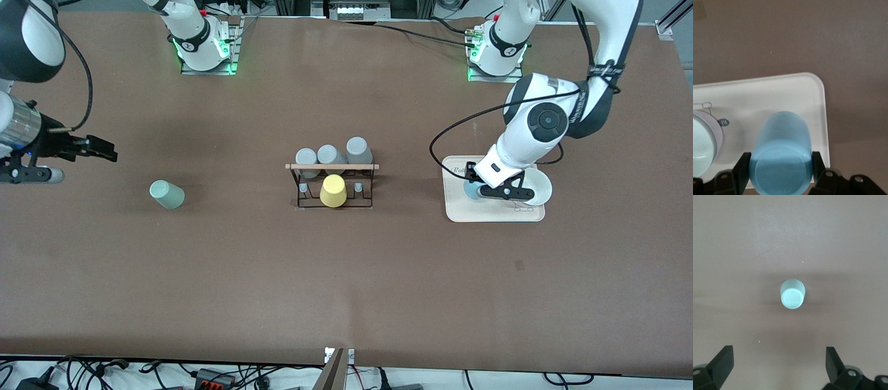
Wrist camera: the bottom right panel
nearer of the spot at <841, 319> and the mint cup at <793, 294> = the mint cup at <793, 294>
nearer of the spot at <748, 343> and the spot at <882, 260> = the spot at <882, 260>
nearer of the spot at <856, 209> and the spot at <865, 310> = the spot at <856, 209>
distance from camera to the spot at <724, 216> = 43 cm
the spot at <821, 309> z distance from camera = 49 cm
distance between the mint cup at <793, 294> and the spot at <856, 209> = 29 cm
